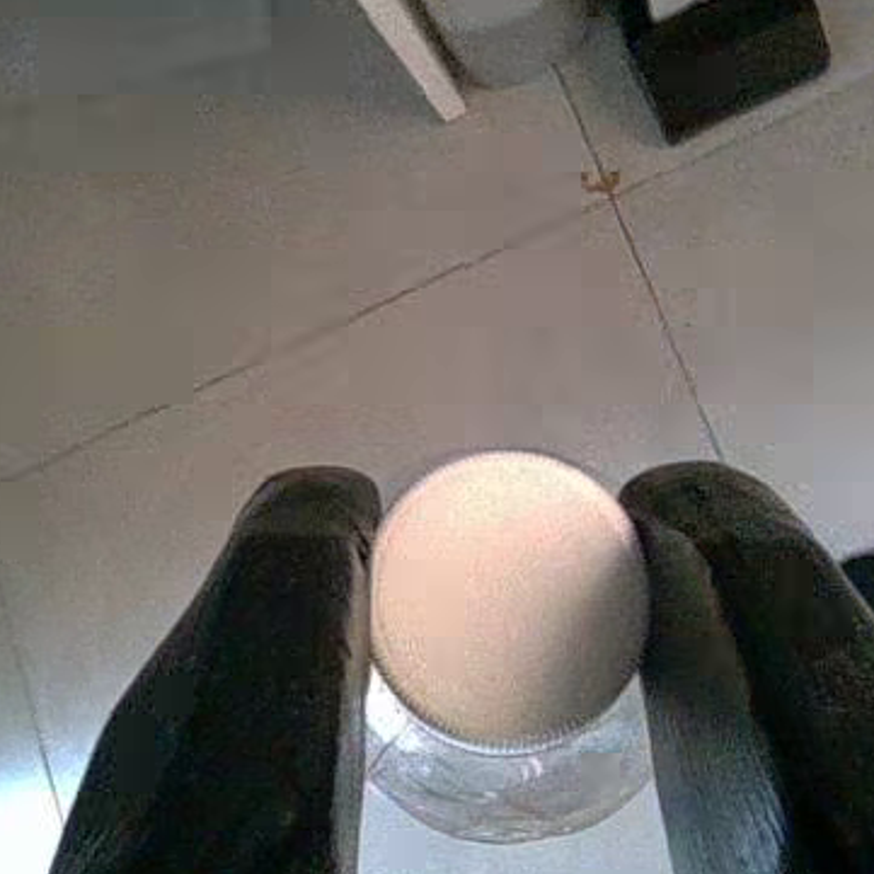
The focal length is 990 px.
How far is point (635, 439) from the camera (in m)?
0.663
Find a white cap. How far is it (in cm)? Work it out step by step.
Location: (509, 575)
Opposite edges: (509, 453), (509, 746)
Size in the image = 746 - 453 = 293 px
Real size ≈ 2.6 cm
Distance from the camera = focal length × real size / size in the image = 990 × 2.6 / 293 = 8.8 cm
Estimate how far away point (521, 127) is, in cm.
69.8
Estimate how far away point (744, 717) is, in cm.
6.5
